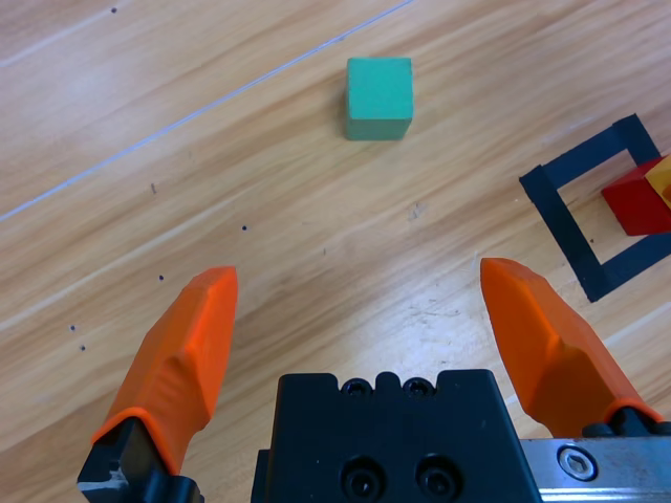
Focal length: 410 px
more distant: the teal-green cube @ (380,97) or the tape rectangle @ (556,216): tape rectangle
